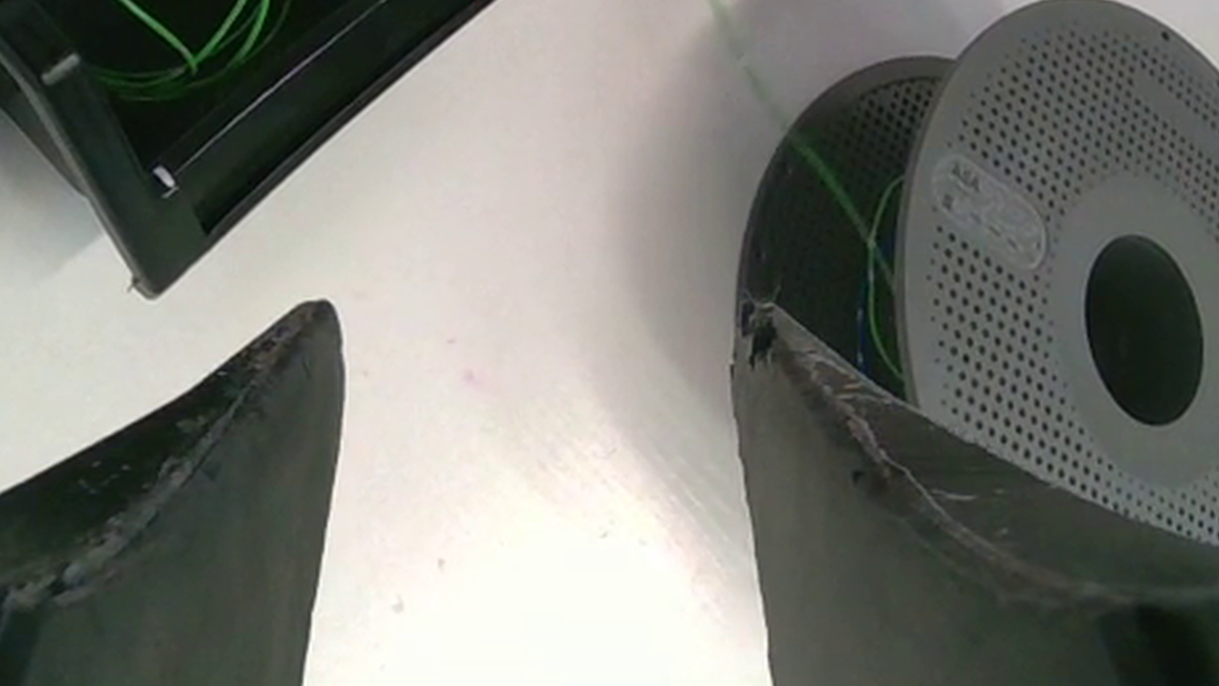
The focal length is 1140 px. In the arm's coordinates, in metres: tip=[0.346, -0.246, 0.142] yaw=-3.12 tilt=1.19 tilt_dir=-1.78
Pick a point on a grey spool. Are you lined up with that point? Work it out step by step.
Grey spool: at (1072, 122)
Going straight down, the gripper lands at: (264, 395)
Error right in the image ≈ 0.211 m
Error up in the image ≈ 0.077 m
Image right, in the arm's axes = (cos(yaw), sin(yaw)) = (cos(-3.12), sin(-3.12)) = (-1.000, -0.022)
Image up, in the arm's axes = (-sin(yaw), cos(yaw)) = (0.022, -1.000)
Move = error right * image right + error up * image up = 0.211 * (-1.000, -0.022) + 0.077 * (0.022, -1.000) = (-0.209, -0.082) m
New position = tip + move = (0.346, -0.246) + (-0.209, -0.082) = (0.137, -0.328) m
Distance to move = sqrt((-0.209)^2 + (-0.082)^2) = 0.225 m
Lined up (within 0.02 m)? 0.225 >= 0.02, so no
